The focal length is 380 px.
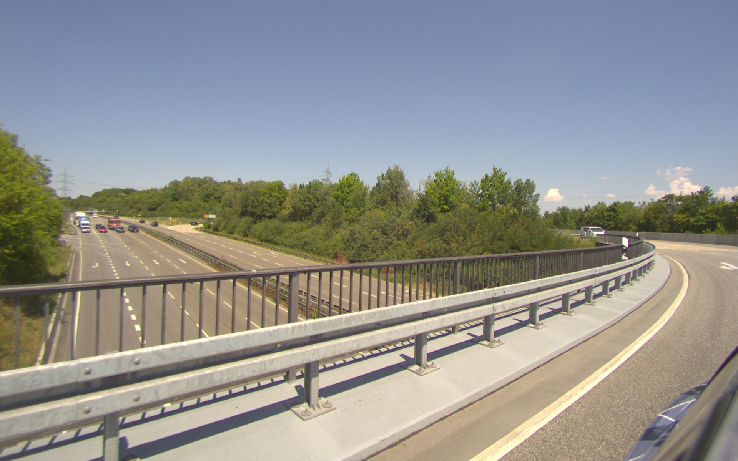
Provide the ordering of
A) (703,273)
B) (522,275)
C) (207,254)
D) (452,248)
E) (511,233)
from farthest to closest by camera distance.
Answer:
(207,254) > (452,248) > (511,233) > (703,273) > (522,275)

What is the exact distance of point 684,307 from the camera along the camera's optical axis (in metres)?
7.67

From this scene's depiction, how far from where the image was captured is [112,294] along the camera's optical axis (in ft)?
117

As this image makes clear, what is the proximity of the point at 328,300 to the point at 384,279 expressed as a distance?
51.4 feet

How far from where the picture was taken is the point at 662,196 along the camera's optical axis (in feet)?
244

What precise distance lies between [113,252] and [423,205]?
5274 cm

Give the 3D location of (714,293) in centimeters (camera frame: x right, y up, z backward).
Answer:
(874, -161, -952)

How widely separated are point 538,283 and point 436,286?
137 ft

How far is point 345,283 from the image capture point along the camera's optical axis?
46.1 m

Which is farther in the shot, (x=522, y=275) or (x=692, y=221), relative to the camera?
(x=692, y=221)

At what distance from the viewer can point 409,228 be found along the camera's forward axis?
59.9 m

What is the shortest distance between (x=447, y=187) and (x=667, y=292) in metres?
55.4

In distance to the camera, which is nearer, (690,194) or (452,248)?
(452,248)

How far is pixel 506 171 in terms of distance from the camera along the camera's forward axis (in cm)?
6165

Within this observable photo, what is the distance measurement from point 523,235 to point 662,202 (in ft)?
159

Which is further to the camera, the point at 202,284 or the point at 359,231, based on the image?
the point at 359,231

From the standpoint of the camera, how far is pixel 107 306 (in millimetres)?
31440

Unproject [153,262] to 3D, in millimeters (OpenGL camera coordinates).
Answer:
(-30625, -5109, -55390)

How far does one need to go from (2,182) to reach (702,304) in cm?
3082

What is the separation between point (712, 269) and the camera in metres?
15.4

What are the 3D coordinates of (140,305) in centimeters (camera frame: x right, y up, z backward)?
(-1870, -645, -3193)

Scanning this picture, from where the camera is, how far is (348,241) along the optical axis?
68485mm

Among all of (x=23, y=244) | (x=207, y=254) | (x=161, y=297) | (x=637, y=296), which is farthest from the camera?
(x=207, y=254)
